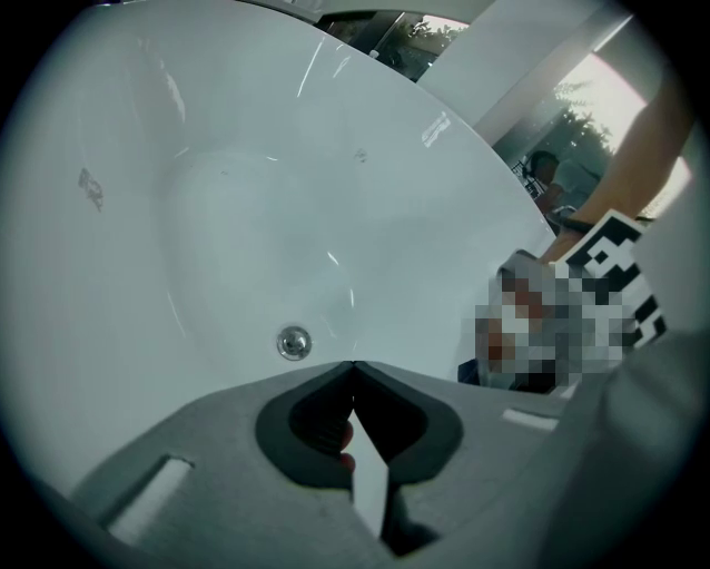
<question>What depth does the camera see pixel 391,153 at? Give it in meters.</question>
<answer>about 0.318 m</answer>
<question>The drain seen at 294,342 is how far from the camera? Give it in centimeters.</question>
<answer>about 32.4 cm</answer>
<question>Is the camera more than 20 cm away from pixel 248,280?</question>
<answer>yes</answer>
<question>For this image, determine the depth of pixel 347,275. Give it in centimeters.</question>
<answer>about 38.6 cm</answer>
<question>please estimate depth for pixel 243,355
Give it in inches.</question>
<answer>about 10.9 in</answer>
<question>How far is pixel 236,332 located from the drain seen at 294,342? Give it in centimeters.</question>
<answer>about 11.9 cm</answer>
